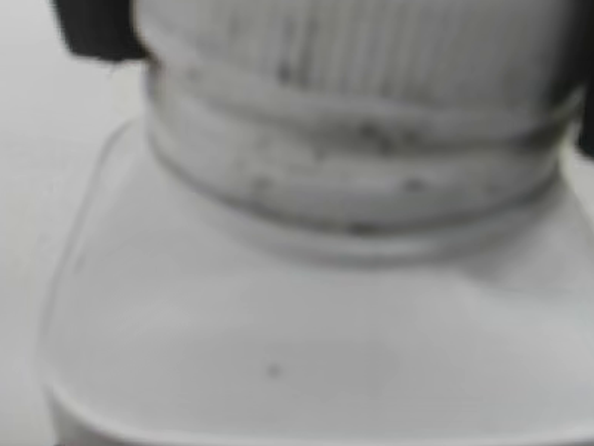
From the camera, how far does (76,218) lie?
0.742ft

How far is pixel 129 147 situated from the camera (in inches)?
10.57

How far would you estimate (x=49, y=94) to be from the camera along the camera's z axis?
29.8 cm

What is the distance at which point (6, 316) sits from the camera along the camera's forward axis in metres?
0.197

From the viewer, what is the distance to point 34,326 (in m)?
0.195

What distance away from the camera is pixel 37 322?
7.69 inches

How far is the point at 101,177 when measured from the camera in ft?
0.822

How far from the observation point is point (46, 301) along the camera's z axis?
0.201 meters

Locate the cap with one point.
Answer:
[365, 25]

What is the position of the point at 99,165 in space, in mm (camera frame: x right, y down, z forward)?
(-68, -20, 252)
